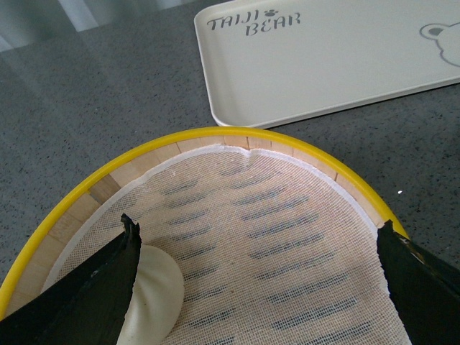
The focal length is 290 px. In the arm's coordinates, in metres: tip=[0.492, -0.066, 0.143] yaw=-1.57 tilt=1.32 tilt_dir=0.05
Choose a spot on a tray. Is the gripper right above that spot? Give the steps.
Tray: pixel (286, 61)
Spot straight below the gripper: (271, 317)
Offset right in the image: about 0.048 m
Offset up in the image: about 0.288 m
Image right, in the arm's axes = (cos(yaw), sin(yaw)) = (cos(-1.57), sin(-1.57)) = (0.001, -1.000)
Image up, in the arm's axes = (-sin(yaw), cos(yaw)) = (1.000, 0.001)
Move = offset right * image right + offset up * image up = 0.048 * (0.001, -1.000) + 0.288 * (1.000, 0.001) = (0.288, -0.048) m
New position = tip + move = (0.492, -0.066) + (0.288, -0.048) = (0.780, -0.114) m
Distance to move = sqrt(0.288^2 + (-0.048)^2) = 0.292 m
Lined up (within 0.02 m)? 0.292 >= 0.02, so no
